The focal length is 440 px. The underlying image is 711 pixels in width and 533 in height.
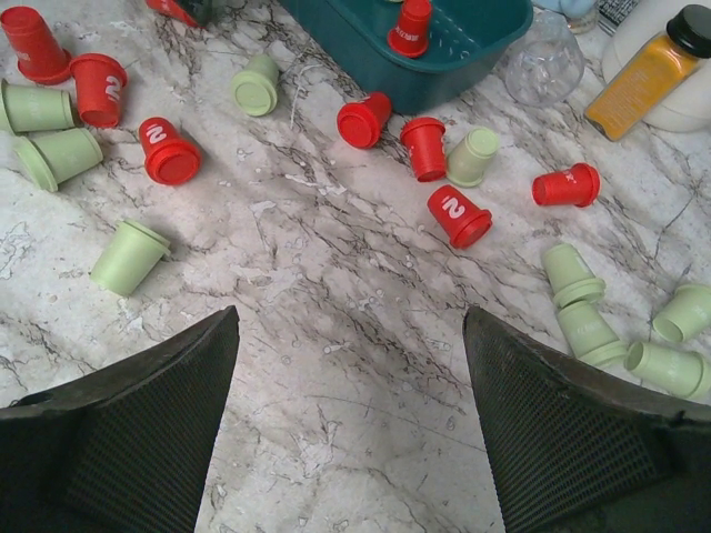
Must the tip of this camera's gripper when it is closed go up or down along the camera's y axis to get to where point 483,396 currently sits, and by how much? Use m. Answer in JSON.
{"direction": "down", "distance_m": 0.019}

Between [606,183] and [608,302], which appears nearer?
[608,302]

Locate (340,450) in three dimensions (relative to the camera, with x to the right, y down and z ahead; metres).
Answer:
(-0.011, 0.110, 0.263)

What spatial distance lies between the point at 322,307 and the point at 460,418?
0.381 ft

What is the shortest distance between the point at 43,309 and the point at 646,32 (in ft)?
1.73

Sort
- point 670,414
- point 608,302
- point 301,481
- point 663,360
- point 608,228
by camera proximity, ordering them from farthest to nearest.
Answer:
point 608,228
point 608,302
point 663,360
point 301,481
point 670,414

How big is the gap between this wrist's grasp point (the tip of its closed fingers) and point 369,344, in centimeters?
14.7

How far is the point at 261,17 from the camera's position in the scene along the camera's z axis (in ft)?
1.29

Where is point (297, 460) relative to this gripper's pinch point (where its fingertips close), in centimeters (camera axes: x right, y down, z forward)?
(-3.0, 9.5, 10.8)

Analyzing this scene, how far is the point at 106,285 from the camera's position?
254 millimetres

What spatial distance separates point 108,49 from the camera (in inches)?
13.67

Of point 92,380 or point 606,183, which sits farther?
point 606,183

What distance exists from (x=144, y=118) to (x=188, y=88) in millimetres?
44

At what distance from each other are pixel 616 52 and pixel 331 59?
0.930 ft

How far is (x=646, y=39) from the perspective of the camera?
389 mm

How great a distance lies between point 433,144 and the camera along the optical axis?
13.09 inches

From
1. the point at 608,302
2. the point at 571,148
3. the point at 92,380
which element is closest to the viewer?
the point at 92,380

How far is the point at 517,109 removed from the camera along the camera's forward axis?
40.6 cm

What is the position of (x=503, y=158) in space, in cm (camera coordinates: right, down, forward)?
(12.7, -9.6, 37.9)

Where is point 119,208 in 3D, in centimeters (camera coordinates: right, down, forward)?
(-16.3, -4.2, 29.7)

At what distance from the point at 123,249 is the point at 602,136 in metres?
0.42

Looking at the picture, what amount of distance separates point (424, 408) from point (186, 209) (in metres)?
0.21

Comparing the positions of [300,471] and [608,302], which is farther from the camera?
[608,302]

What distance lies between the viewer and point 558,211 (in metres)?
0.37

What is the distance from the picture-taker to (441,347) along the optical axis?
30.0 centimetres

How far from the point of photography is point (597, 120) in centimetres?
40.9

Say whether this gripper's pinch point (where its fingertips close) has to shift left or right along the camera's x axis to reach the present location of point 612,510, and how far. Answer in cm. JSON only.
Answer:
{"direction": "right", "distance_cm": 4.4}
